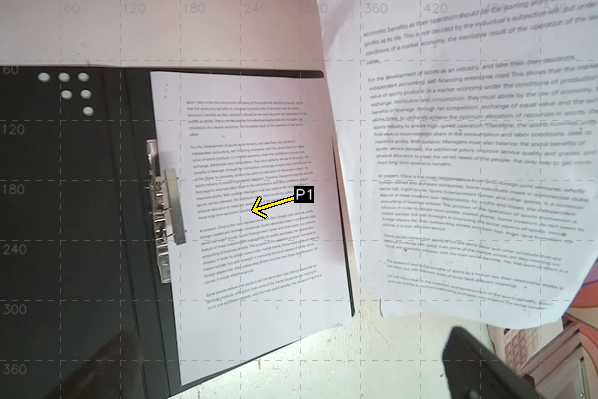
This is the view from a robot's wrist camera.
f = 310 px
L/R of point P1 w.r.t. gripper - left
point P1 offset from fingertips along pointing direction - 9.4 inches
